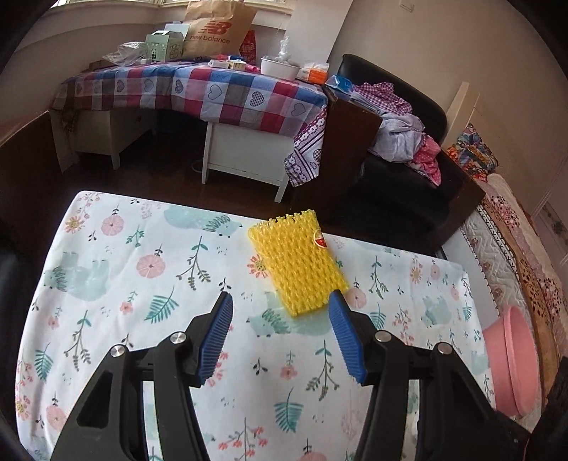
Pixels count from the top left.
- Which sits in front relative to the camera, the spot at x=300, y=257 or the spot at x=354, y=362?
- the spot at x=354, y=362
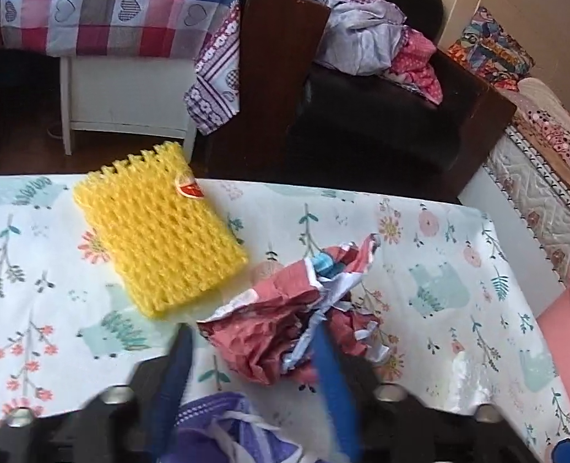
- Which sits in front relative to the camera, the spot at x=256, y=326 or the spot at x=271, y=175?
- the spot at x=256, y=326
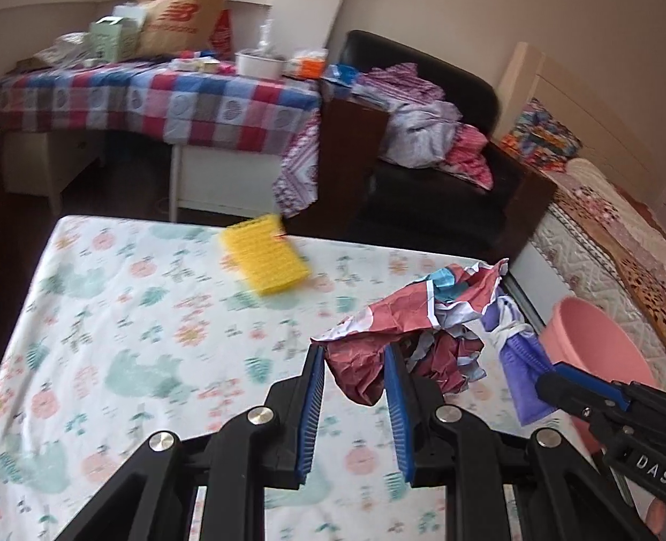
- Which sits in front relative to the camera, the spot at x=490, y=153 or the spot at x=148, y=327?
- the spot at x=148, y=327
